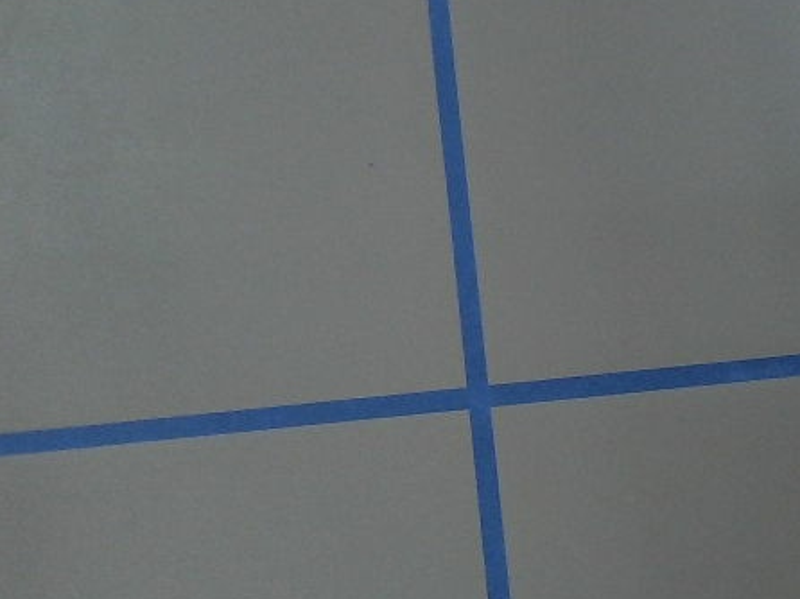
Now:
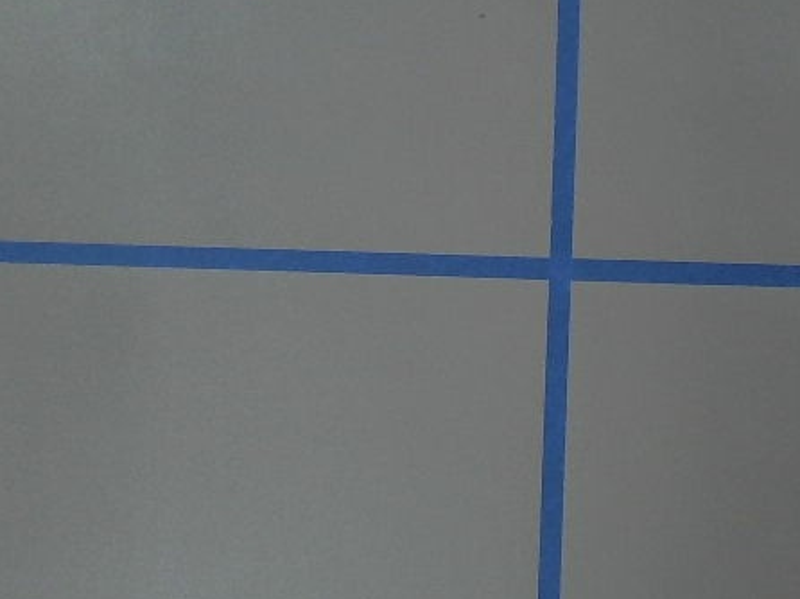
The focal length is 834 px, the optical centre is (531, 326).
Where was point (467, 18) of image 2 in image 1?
[359, 169]
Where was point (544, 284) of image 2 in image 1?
[464, 414]
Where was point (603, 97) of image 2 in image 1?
[498, 228]
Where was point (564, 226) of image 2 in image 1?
[476, 355]
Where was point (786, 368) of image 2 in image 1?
[710, 465]
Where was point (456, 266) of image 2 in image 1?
[375, 408]
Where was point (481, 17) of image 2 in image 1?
[372, 166]
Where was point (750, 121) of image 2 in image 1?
[639, 234]
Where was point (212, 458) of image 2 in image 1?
out of view
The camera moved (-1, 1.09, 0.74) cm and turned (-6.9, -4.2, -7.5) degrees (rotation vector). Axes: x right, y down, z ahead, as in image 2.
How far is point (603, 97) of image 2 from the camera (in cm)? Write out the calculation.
Same point in image 1: (498, 228)
Lens distortion: small
With the camera's turn undone = (498, 228) rotated by (6.9, 4.2, 7.5) degrees = (579, 125)
Parallax in y = 125 - 97 = 28 px
Pixels from centre = 125 - 326 = -201 px
Depth = (focal length * move down - pixels from centre * move ahead) / parallax = (834 * 1.09 - (-201) * 0.74) / 28 = (909.06 - (-148.74)) / 28 = 1057.8 / 28 = 37.8 cm
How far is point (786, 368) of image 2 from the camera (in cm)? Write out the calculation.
Same point in image 1: (710, 465)
Lens distortion: small
With the camera's turn undone = (710, 465) rotated by (6.9, 4.2, 7.5) degrees = (759, 391)
Parallax in x = 759 - 786 = -27 px
Pixels from centre = 759 - 531 = 228 px
Depth = (focal length * move right - pixels from centre * move ahead) / parallax = (834 * (-1) - 228 * 0.74) / (-27) = (-834 - 168.72) / (-27) = -1002.72 / (-27) = 37.1 cm
